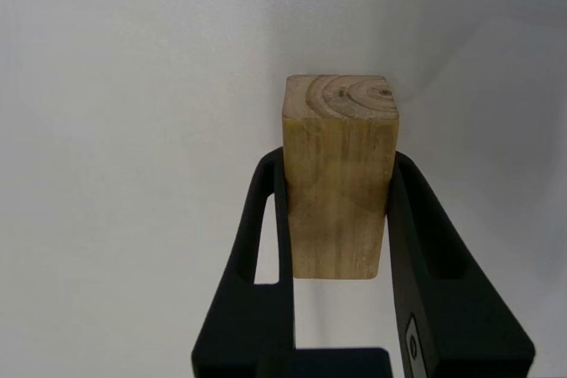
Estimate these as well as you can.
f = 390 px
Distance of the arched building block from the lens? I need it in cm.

10.7 cm

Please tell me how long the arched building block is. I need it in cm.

6.5 cm

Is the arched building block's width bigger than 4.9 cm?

no

